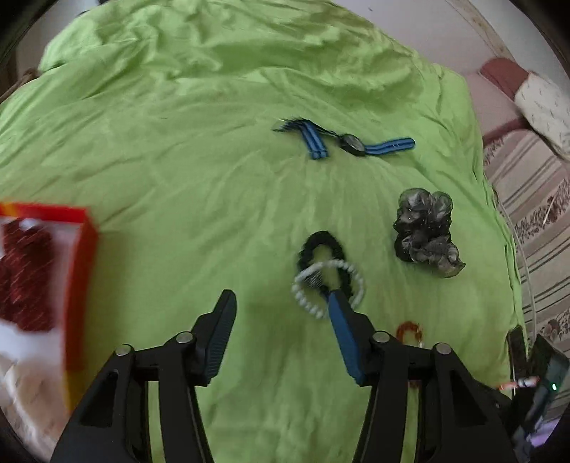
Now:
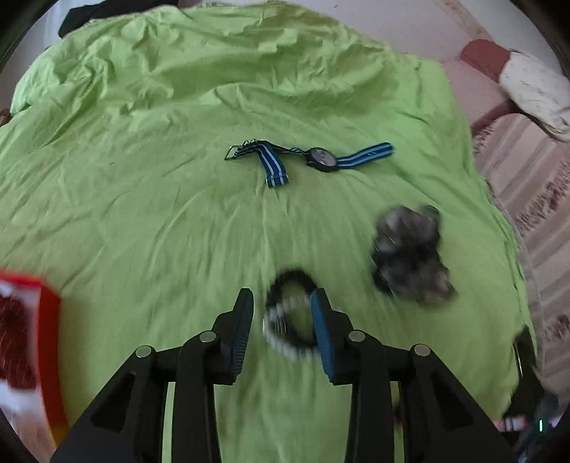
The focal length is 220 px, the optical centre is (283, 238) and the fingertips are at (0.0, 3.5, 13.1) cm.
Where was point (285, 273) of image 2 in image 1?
[323, 231]
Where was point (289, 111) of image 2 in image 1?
[326, 99]
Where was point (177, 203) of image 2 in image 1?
[233, 158]
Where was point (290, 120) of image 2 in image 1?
[327, 107]
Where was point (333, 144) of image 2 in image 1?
[362, 133]
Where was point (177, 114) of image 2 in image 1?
[228, 85]
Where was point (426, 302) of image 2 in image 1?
[438, 271]
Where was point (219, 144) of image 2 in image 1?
[266, 117]
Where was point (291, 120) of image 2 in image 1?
[328, 107]
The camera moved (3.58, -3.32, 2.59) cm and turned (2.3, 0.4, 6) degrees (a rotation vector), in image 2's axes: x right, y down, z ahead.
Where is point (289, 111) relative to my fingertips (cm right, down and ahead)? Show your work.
In image 1: (326, 99)
Lens distortion: too large to triangulate
Depth ≈ 27.9 cm
Right of the camera ≈ 0.8 cm
Down from the camera ≈ -18.3 cm
From the fingertips = (right, down, depth) - fingertips = (0.8, -18.3, 27.9) - (0.0, 3.5, 13.1) = (0.8, -21.8, 14.8) cm
Between the fingers? no
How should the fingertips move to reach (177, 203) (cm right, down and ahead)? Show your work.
In image 1: (233, 158)
Lens distortion: too large to triangulate
Depth ≈ 17.5 cm
Right of the camera ≈ -9.3 cm
Down from the camera ≈ -3.0 cm
From the fingertips = (right, down, depth) - fingertips = (-9.3, -3.0, 17.5) - (0.0, 3.5, 13.1) = (-9.3, -6.5, 4.4) cm
Between the fingers? no
